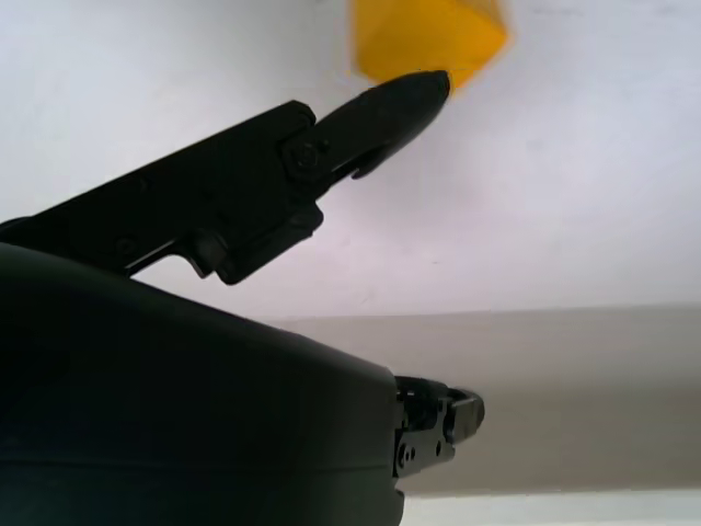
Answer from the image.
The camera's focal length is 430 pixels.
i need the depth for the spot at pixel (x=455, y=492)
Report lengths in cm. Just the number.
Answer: 61.5
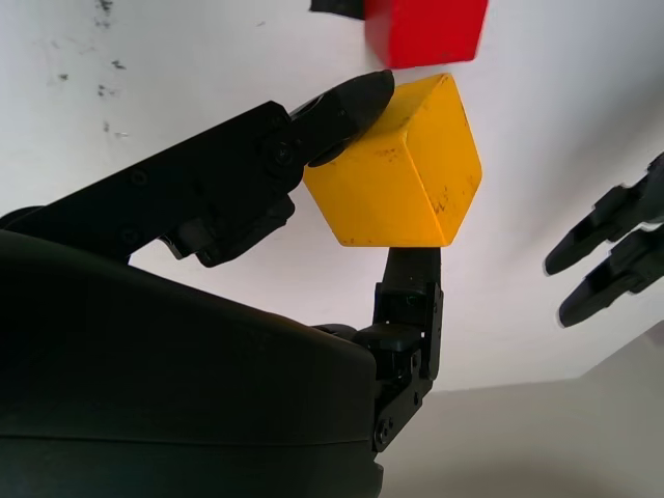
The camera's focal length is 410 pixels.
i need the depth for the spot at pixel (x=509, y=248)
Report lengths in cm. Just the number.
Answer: 44.3
